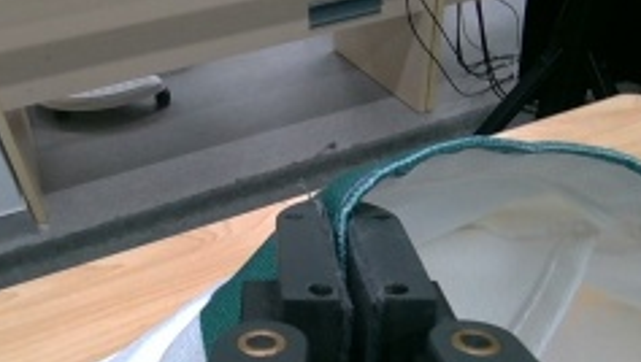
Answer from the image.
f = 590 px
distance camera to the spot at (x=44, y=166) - 1.70 meters
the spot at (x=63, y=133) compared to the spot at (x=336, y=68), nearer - the spot at (x=63, y=133)
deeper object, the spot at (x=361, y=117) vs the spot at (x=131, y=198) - the spot at (x=361, y=117)
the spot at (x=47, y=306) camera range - 0.44 meters
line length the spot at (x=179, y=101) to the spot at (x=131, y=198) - 0.55 meters
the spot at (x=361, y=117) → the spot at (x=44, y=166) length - 0.98 meters
